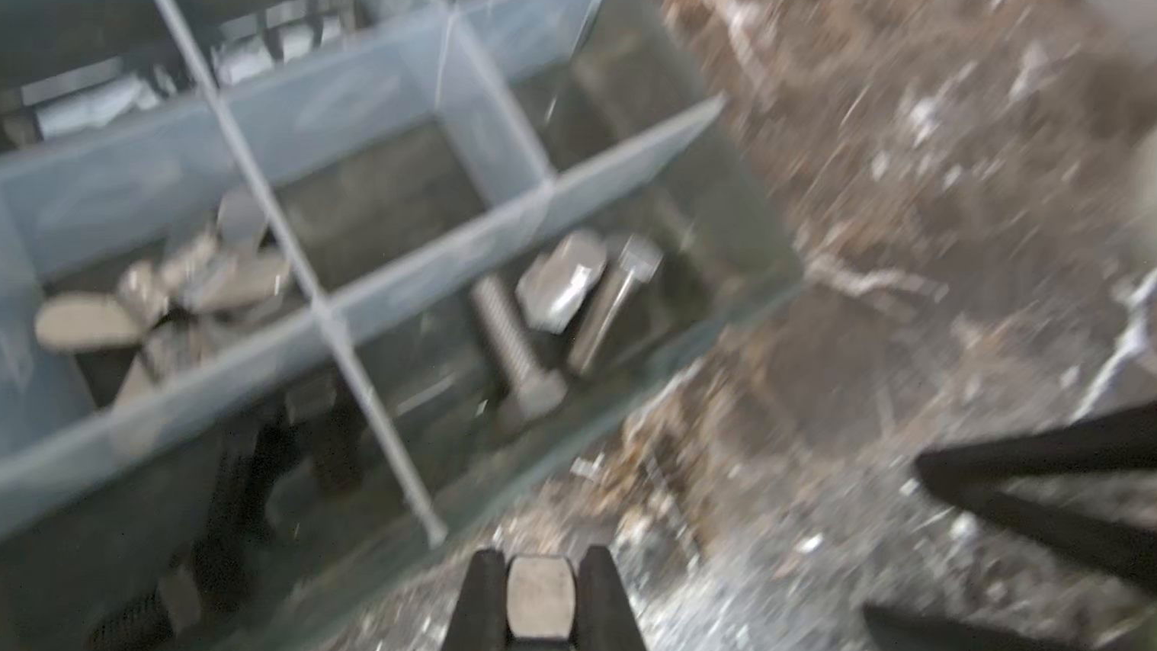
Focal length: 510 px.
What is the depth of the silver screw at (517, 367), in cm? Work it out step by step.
Real size ~ 5.0 cm
Edge pixels: (475, 283), (541, 415)
Apparent size = sqrt((541 - 475)**2 + (415 - 283)**2) = 148 px
Depth = focal length * real size / apparent size = 510 * 5.0 / 148 = 17.2 cm
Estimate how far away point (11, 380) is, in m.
0.129
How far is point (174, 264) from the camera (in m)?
0.145
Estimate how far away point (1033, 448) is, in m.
0.130
